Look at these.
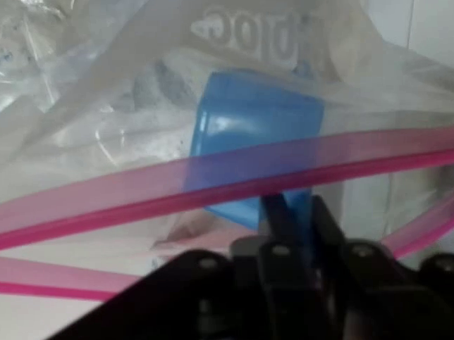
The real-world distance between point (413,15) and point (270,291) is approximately 17 in.
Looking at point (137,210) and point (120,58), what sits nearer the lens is point (137,210).
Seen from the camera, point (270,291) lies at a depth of 4 in.
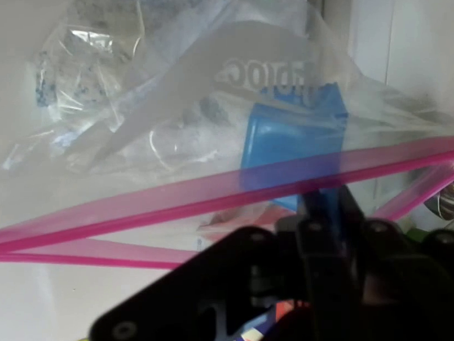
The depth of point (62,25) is 10 in.
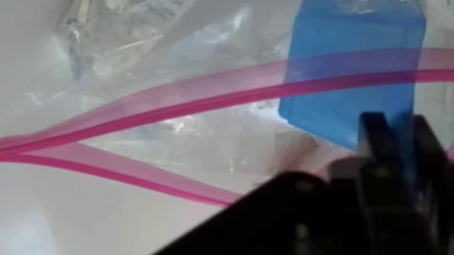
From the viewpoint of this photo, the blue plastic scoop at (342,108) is 7 in away.
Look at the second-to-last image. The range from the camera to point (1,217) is 11 in.
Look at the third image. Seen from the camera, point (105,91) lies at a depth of 12 in.
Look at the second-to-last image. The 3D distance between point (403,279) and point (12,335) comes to 12 in.
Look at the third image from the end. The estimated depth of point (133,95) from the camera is 11 in.
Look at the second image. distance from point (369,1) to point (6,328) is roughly 17 in
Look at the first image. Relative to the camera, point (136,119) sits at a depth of 11 in.
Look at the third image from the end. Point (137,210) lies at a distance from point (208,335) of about 2 in.
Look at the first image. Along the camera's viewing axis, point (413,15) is 19 in out.
